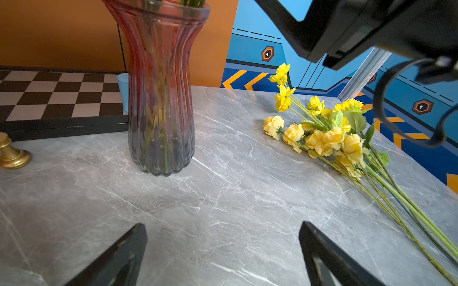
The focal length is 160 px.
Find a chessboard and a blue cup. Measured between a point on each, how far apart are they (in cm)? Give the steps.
Chessboard: at (62, 97), depth ≈ 27.9 cm
Blue cup: at (123, 91), depth ≈ 26.5 cm
Offset in the image plane ≈ 11.5 cm
Depth offset = 27.9 − 26.5 = 1.4 cm
Distance = √(offset in the image plane² + depth offset²) = √(11.5² + 1.4²) = 11.6 cm
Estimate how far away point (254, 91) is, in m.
0.556
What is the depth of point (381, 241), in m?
0.274
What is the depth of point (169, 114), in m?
0.191
